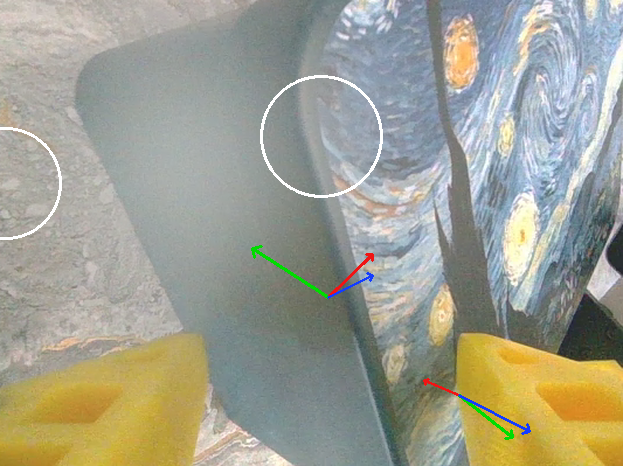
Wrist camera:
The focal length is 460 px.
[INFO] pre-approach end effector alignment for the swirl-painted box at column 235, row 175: 1.4 cm left; 4.4 cm up.
